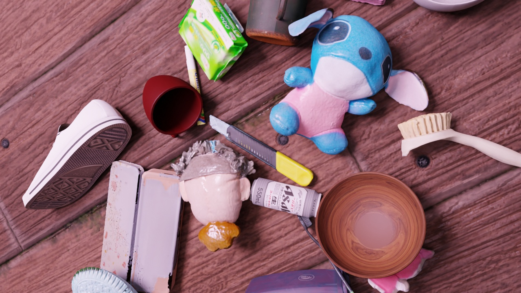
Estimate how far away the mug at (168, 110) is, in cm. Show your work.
Edge pixels: (172, 75), (172, 137)
True size across the view ≈ 10.0 cm
Size in pixels = 137 − 75 = 62 px
Focal length ≈ 370 px
Depth = focal length × true size / size in pixels = 370 × 10.0 / 62 = 59.7 cm
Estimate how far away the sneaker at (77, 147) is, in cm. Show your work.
Edge pixels: (116, 109), (29, 208)
True size across the view ≈ 23.2 cm
Size in pixels = √((116 − 29)² + (208 − 109)²) = 132 px
Depth = focal length × true size / size in pixels = 370 × 23.2 / 132 = 65.0 cm
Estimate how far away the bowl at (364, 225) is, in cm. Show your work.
Edge pixels: (315, 225), (426, 225)
True size across the view ≈ 16.0 cm
Size in pixels = 426 − 315 = 111 px
Depth = focal length × true size / size in pixels = 370 × 16.0 / 111 = 53.3 cm
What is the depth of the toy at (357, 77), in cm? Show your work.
Edge pixels: (274, 106), (427, 106)
True size across the view ≈ 21.9 cm
Size in pixels = 427 − 274 = 153 px
Depth = focal length × true size / size in pixels = 370 × 21.9 / 153 = 53.0 cm
